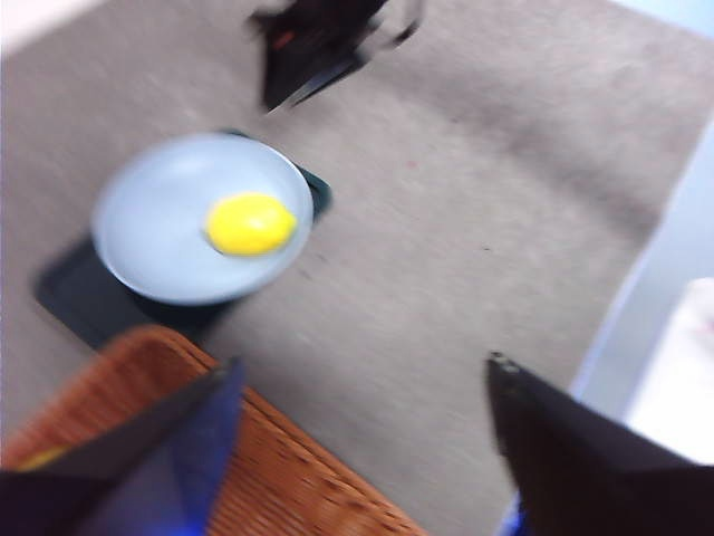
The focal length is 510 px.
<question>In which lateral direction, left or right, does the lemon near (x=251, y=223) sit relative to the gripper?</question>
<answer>Left</answer>
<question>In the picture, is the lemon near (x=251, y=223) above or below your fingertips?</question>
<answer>Above</answer>
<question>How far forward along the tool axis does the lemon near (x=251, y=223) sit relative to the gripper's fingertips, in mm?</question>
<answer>322 millimeters</answer>
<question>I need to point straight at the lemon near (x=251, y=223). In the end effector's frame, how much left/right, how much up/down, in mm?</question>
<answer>Left 101 millimeters, then down 49 millimeters</answer>
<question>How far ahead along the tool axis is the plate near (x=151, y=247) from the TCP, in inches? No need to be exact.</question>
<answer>14 inches</answer>
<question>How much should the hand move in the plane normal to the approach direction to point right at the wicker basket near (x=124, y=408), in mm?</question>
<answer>Left 187 millimeters, then down 168 millimeters</answer>
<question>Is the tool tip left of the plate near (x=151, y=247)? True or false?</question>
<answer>False</answer>
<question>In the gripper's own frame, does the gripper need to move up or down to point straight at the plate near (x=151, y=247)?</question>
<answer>Down</answer>
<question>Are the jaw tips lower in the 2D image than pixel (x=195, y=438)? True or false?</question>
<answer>False</answer>
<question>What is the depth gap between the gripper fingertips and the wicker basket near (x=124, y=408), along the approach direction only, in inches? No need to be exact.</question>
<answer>9 inches</answer>
